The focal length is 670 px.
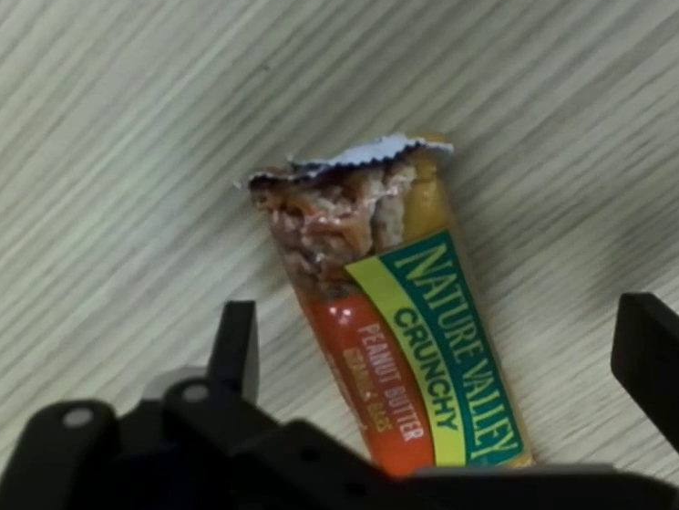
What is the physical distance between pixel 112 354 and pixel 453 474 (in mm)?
120

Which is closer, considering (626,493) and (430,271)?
(626,493)

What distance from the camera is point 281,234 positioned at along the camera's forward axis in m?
0.160

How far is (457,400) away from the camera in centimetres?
16.9

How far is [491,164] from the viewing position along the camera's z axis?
166mm

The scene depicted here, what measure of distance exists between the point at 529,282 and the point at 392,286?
0.137ft

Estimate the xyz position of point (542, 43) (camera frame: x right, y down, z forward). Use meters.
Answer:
(0.046, -0.049, 0.156)

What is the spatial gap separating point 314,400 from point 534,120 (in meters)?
0.096

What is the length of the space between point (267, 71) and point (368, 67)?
24 mm

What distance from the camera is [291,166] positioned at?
0.533 ft

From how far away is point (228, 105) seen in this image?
162 mm

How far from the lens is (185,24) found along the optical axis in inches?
6.10

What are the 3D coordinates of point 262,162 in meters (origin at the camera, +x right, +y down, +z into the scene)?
(-0.019, -0.023, 0.167)

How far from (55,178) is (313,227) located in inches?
2.74

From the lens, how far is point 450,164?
0.166 meters

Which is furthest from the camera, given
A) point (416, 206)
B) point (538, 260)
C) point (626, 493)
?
point (538, 260)

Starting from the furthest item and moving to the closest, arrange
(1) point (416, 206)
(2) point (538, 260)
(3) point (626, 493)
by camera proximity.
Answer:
(2) point (538, 260), (1) point (416, 206), (3) point (626, 493)

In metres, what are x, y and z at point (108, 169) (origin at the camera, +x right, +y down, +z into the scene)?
(-0.059, -0.022, 0.168)

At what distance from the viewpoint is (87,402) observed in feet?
0.361

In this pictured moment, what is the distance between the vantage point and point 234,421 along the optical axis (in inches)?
4.21

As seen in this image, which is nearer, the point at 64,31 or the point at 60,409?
the point at 60,409

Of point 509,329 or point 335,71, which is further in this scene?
point 509,329

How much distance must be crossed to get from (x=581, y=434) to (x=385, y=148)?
10.4 cm
